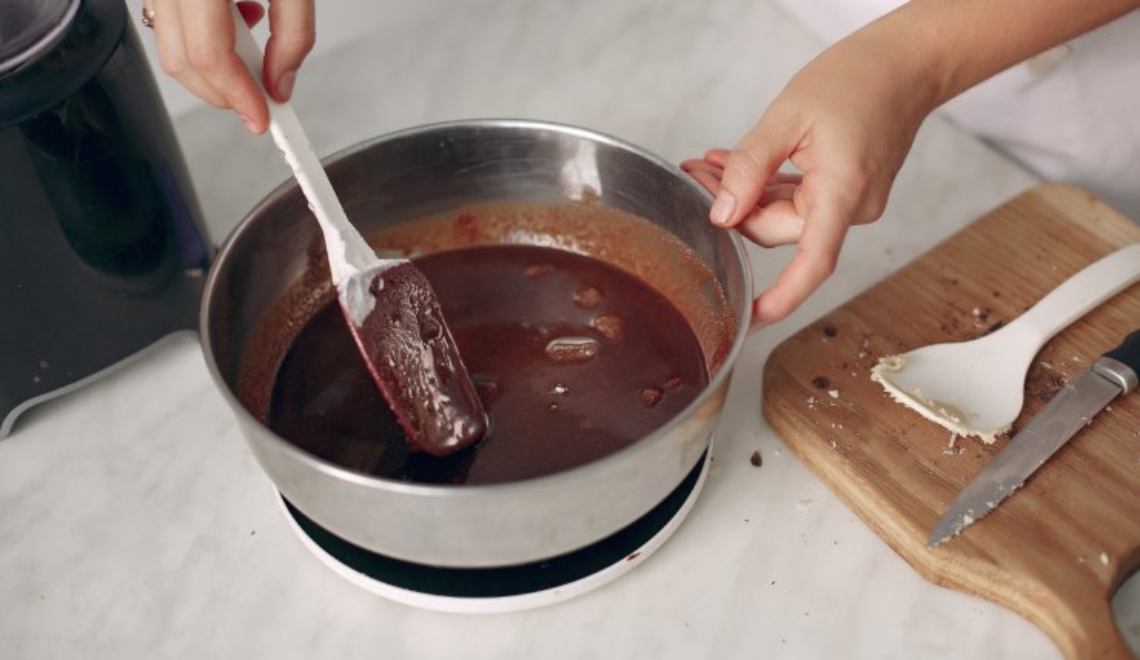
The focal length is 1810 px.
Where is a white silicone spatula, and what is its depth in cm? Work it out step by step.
Pixel: (382, 303)
Edge pixels: (231, 6), (462, 447)
Size in pixels = √((462 - 231)² + (447 - 6)²) = 498 px
True size ≈ 20.9 cm
Depth = focal length × true size / size in pixels = 1810 × 20.9 / 498 = 76.0 cm
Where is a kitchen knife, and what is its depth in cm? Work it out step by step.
Pixel: (1043, 437)
Edge pixels: (926, 546), (1139, 346)
Size in pixels = √((1139 - 926)² + (546 - 346)²) = 292 px
True size ≈ 12.2 cm
Depth = focal length × true size / size in pixels = 1810 × 12.2 / 292 = 75.6 cm
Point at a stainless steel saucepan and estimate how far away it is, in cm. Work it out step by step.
Pixel: (445, 185)
Edge pixels: (224, 389), (746, 264)
Size in pixels = √((746 - 224)² + (389 - 264)²) = 537 px
True size ≈ 23.7 cm
Depth = focal length × true size / size in pixels = 1810 × 23.7 / 537 = 79.9 cm
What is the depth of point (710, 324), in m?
0.806
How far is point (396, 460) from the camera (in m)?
0.753
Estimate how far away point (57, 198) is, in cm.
74.0
